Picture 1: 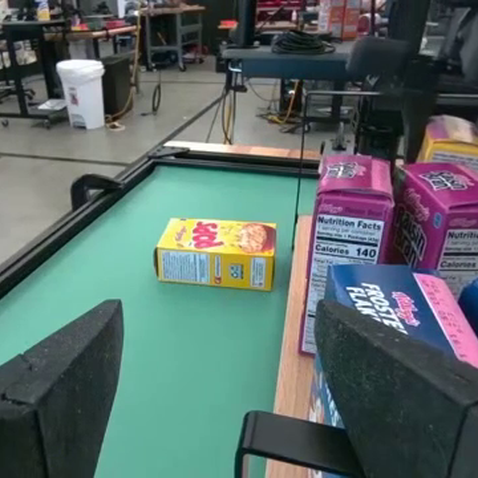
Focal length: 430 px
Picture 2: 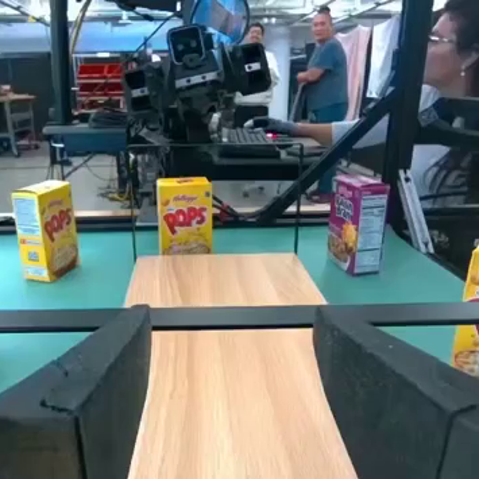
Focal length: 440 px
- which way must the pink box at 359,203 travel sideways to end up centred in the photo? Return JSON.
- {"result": "left"}
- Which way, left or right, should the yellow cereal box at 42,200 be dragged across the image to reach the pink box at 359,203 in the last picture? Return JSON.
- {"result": "right"}
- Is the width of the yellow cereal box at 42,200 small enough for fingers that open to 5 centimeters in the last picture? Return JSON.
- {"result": false}
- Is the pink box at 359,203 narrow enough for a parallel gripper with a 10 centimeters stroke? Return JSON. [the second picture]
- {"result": true}
